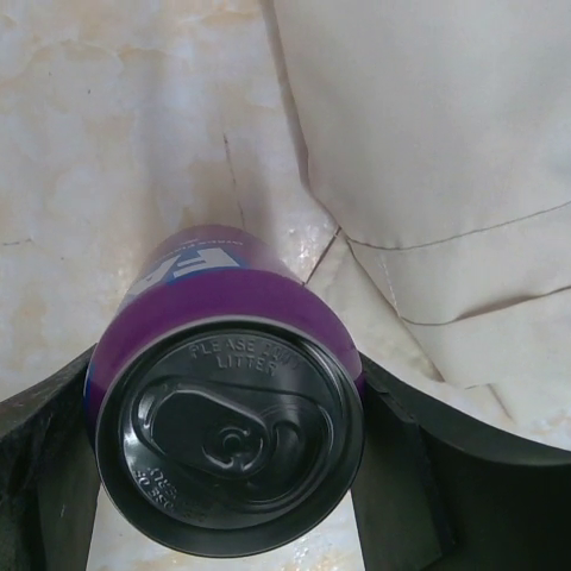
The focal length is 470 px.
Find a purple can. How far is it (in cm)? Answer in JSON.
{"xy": [223, 405], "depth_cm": 9.1}
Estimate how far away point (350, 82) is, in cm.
15.7
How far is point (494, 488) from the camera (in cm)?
5.9
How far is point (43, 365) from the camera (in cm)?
20.5
